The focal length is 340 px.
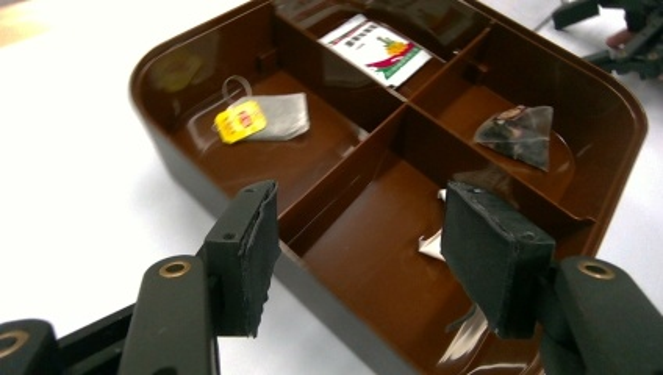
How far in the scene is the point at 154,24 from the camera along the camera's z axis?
291 mm

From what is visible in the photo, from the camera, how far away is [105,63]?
10.38 inches

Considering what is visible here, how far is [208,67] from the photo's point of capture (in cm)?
23.6

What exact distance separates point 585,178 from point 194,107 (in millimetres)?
282

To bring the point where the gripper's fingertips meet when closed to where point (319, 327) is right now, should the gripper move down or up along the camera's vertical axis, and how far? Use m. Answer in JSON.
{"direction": "down", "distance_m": 0.071}

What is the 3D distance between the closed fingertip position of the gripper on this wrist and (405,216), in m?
0.122

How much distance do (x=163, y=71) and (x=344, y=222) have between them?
14.7 centimetres

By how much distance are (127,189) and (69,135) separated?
0.204 feet

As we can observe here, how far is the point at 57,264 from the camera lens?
0.620 ft

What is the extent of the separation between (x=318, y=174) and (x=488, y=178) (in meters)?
0.110

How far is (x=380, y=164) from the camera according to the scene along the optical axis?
0.246 meters

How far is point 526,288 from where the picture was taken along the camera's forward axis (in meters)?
0.068

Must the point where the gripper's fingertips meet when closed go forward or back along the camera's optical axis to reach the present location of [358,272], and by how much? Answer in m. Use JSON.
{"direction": "forward", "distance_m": 0.092}

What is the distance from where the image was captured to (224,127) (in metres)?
0.239

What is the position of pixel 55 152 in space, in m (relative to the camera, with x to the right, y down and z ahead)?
(-0.182, -0.023, 0.222)

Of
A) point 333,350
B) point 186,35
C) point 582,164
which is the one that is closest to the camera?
point 333,350

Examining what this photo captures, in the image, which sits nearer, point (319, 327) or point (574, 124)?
point (319, 327)

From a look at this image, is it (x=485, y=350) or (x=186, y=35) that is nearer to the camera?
(x=485, y=350)

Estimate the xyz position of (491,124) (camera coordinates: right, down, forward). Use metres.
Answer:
(0.123, -0.049, 0.259)

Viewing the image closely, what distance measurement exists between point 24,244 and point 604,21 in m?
0.570

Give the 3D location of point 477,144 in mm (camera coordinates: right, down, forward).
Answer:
(115, -34, 268)

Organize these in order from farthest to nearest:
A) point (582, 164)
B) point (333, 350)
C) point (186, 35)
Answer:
point (582, 164) → point (186, 35) → point (333, 350)

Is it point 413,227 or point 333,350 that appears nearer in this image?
point 333,350

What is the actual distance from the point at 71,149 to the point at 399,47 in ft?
0.885

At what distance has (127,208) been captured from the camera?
0.210 metres

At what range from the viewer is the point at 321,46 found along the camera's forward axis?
0.237 meters

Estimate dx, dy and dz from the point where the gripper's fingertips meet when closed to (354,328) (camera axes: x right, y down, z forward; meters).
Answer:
(0.000, 0.054, 0.034)
